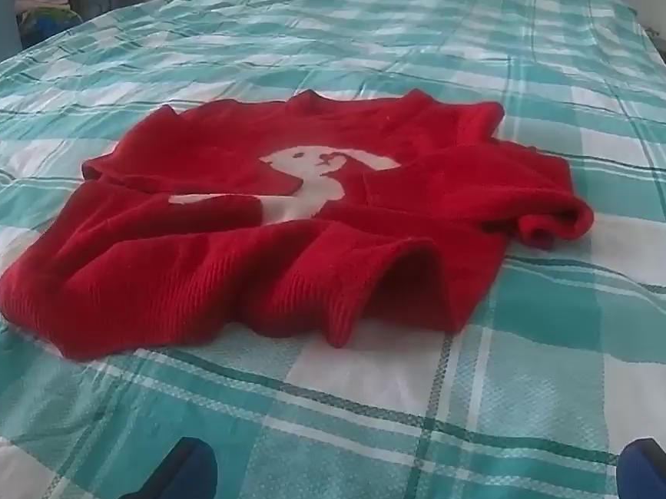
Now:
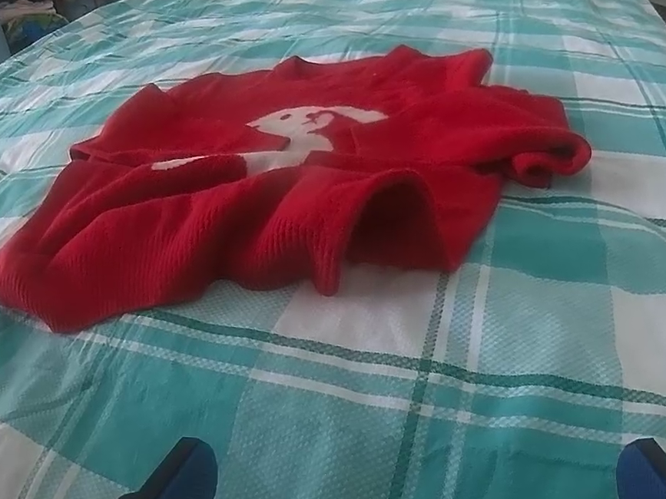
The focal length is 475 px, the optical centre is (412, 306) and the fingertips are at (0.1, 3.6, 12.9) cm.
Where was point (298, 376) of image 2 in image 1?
[310, 427]
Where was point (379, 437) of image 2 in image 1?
[384, 489]
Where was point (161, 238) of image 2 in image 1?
[178, 276]
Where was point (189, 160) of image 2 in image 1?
[206, 197]
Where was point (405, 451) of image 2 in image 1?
out of view
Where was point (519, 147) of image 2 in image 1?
[526, 208]
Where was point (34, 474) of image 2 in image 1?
[46, 498]
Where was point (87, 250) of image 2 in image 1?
[102, 279]
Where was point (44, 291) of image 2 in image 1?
[56, 314]
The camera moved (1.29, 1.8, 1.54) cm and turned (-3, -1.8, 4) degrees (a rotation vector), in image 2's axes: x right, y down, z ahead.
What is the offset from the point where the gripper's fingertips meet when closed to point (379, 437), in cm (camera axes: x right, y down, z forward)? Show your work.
In image 1: (384, 489)
Lens distortion: small
Corrected for the turn = (384, 489) rotated by (3, 1.8, -4) degrees = (411, 462)
Shift in x = 411 - 379 = 32 px
Pixels from centre = 411 - 412 = -1 px
Depth = (focal length * move right - pixels from centre * move ahead) / shift = (475 * 1.29 - (-1) * 1.54) / 32 = (612.75 - (-1.54)) / 32 = 614.29 / 32 = 19.2 cm
Right of the camera = (x - centre x) * depth / focal length = (379 - 412) * 19.2 / 475 = -1.3 cm
Down from the camera = (y - centre y) * depth / focal length = (437 - 306) * 19.2 / 475 = 5.3 cm
From the fingertips = (right, down, depth) - fingertips = (-1.3, 5.3, 19.2) - (0.1, 3.6, 12.9) = (-1.4, 1.7, 6.3) cm
Would the fingertips close on that exact spot? no
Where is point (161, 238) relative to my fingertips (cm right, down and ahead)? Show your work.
In image 1: (178, 276)
Lens distortion: too large to triangulate
Depth by eye ≈ 24.9 cm
Right of the camera ≈ -14.8 cm
Down from the camera ≈ -4.0 cm
From the fingertips = (right, down, depth) - fingertips = (-14.8, -4.0, 24.9) - (0.1, 3.6, 12.9) = (-14.9, -7.6, 12.0) cm
Would the fingertips close on that exact spot? no
